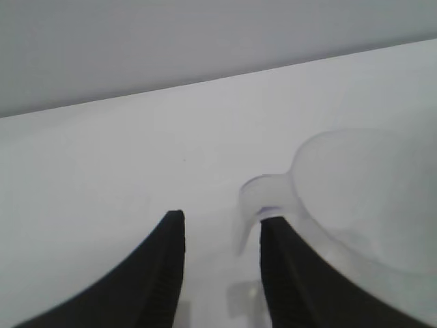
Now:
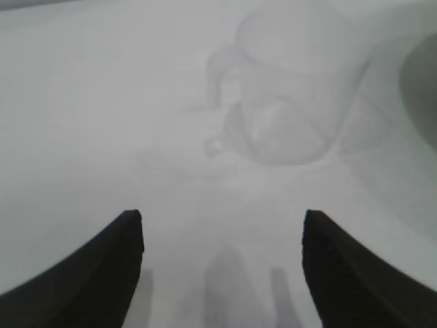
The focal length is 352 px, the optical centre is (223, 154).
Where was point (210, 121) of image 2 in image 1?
[225, 287]
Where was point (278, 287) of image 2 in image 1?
out of view
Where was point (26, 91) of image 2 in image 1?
[2, 235]
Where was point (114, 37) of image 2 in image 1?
[115, 158]
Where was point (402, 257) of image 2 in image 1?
out of view
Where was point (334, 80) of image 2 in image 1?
[388, 220]
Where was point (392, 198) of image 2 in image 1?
out of view
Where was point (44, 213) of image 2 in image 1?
out of view
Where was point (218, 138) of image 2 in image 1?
[236, 318]
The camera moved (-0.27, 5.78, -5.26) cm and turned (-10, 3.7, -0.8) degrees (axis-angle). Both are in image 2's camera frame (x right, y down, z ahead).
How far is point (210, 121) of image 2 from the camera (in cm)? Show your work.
In image 1: (225, 287)
Lens distortion: small
Corrected for the turn = (225, 287) rotated by (10, -3.7, 0.8) degrees = (201, 221)
Shift in y = 221 - 121 = 100 px
Pixels from centre = 221 - 154 = 67 px
Depth = (focal length * move down - pixels from centre * move ahead) / shift = (352 * 5.78 - 67 * (-5.26)) / 100 = (2034.56 - (-352.42)) / 100 = 2386.98 / 100 = 23.9 cm
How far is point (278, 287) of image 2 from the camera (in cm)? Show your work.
In image 1: out of view, so can't triangulate
Estimated depth ≈ 17.1 cm
